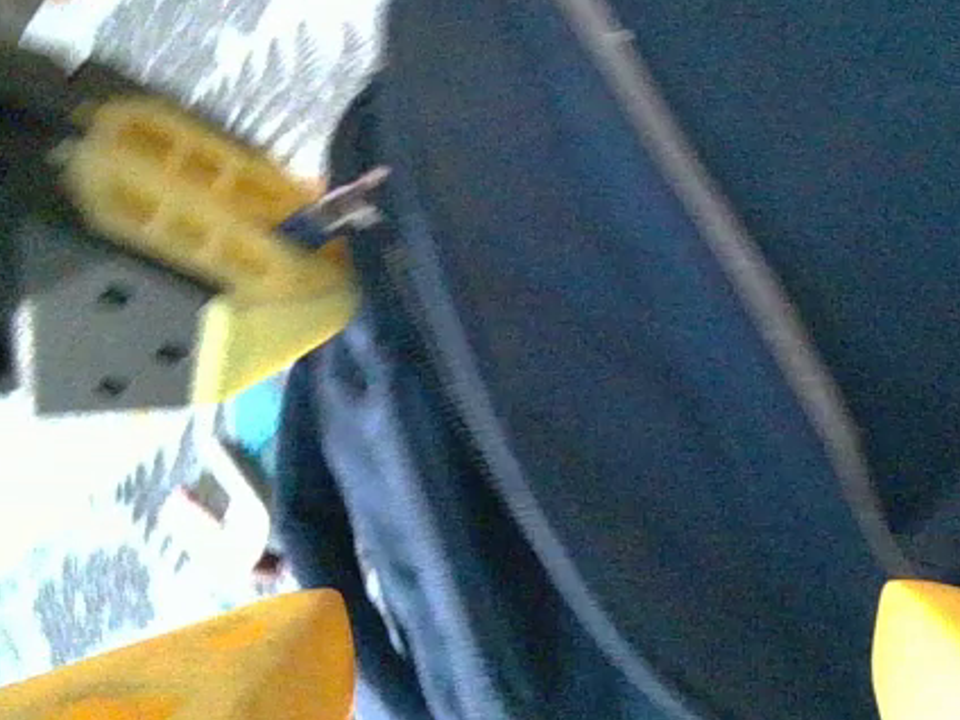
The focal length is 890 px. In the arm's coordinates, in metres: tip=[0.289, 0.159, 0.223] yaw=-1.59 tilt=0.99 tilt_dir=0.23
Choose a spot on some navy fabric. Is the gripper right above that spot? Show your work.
Navy fabric: pixel (823, 272)
Where the gripper would land: (729, 675)
Error right in the picture ≈ 0.022 m
Error up in the picture ≈ 0.074 m
Picture right, in the arm's axes = (cos(yaw), sin(yaw)) = (cos(-1.59), sin(-1.59)) = (-0.019, -1.000)
Picture up, in the arm's axes = (-sin(yaw), cos(yaw)) = (1.000, -0.019)
Move = error right × picture right + error up × picture up = 0.022 × (-0.019, -1.000) + 0.074 × (1.000, -0.019) = (0.074, -0.023) m
New position = tip + move = (0.289, 0.159) + (0.074, -0.023) = (0.363, 0.136) m
Distance to move = √(0.074² + (-0.023)²) = 0.077 m
Lined up (within 0.02 m)? 0.077 ≥ 0.02, so no
